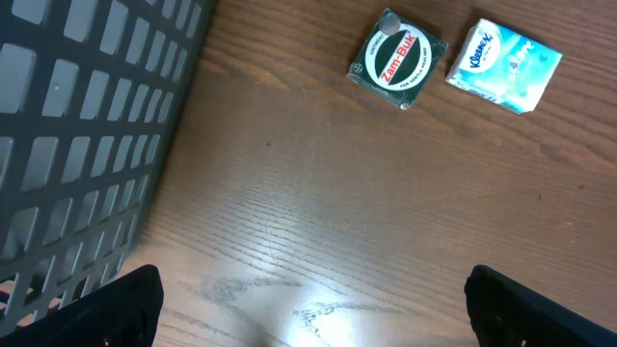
(1) Suppose I mirror this picture across its vertical axis. Would the Kleenex pack then appear on the right or left?
Solution: Left.
(2) Which direction, left or right, do you sweep the Kleenex pack to get it closer to the gripper, as the camera sees it?
Solution: Left.
